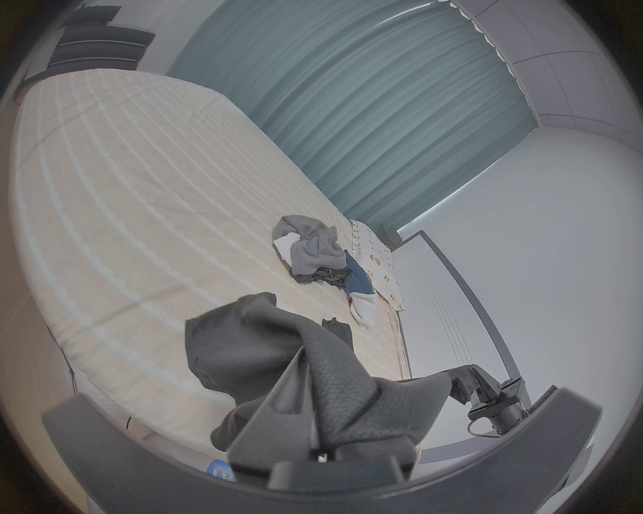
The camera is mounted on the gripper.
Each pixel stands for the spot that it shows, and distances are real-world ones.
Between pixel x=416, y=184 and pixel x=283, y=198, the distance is 1.38 m.
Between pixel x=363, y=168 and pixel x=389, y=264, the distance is 0.90 m.
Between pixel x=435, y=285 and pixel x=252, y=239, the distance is 1.00 m.
